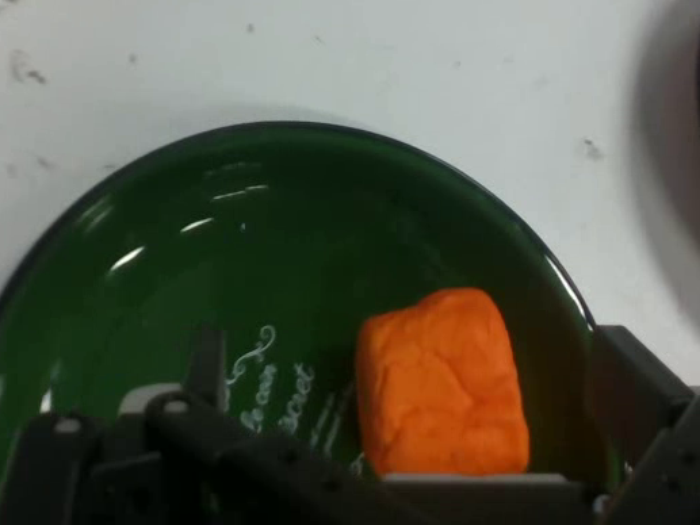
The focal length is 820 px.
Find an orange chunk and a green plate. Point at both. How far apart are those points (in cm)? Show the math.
Orange chunk: at (439, 402), depth ≈ 25.8 cm
Green plate: at (274, 233), depth ≈ 32.3 cm
Gap in the image plane ≈ 7.2 cm
Depth gap = 32.3 - 25.8 = 6.5 cm
Total distance = √(gap in the image plane² + depth gap²) = √(7.2² + 6.5²) = 9.7 cm
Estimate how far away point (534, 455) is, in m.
0.29
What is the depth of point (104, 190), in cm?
30.3
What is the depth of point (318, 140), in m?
0.32
